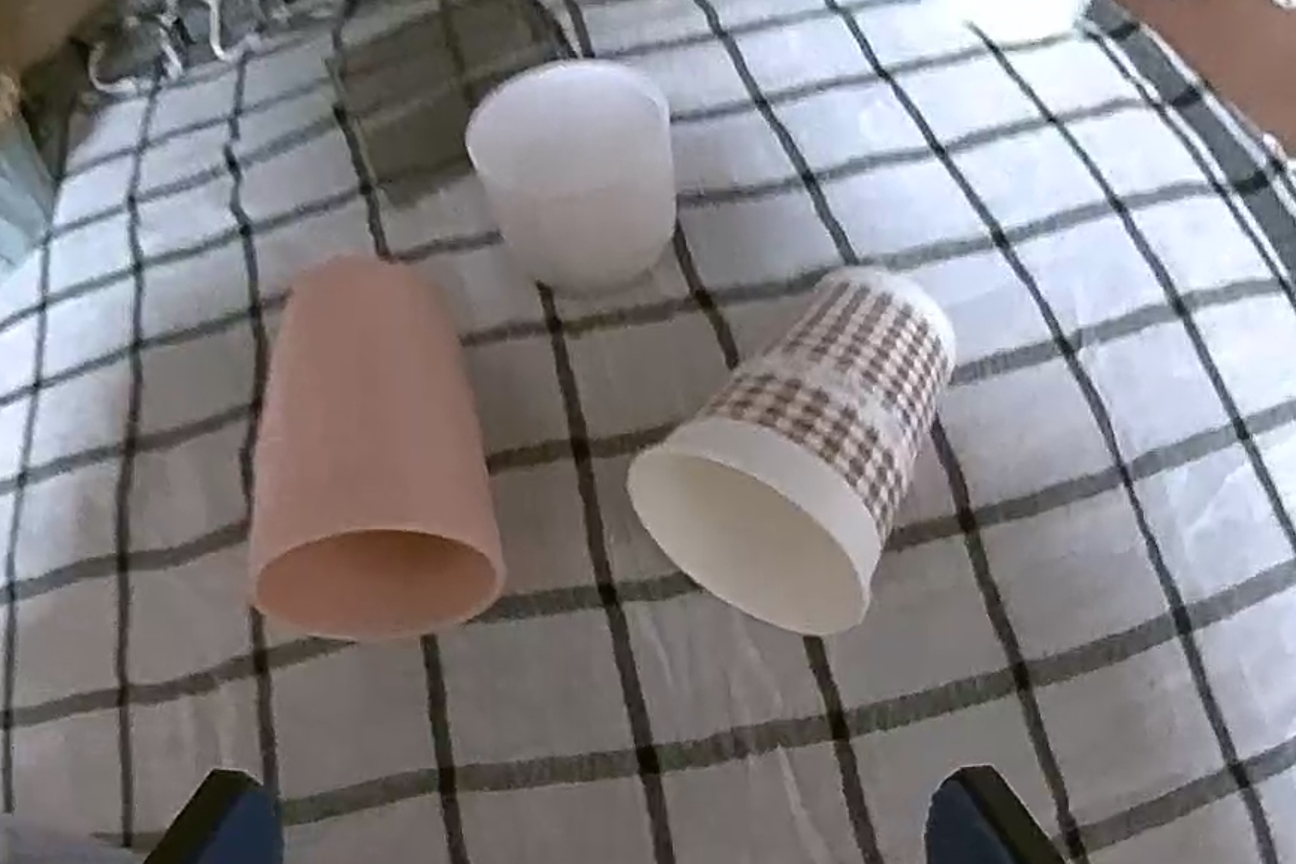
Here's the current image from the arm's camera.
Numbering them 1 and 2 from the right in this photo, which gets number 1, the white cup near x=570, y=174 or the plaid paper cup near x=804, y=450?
the plaid paper cup
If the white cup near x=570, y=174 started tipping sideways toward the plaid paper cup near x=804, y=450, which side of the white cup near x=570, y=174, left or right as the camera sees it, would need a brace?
right
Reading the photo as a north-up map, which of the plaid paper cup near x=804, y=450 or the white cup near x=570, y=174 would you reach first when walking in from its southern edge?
the plaid paper cup
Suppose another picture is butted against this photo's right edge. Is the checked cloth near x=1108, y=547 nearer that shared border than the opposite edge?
yes
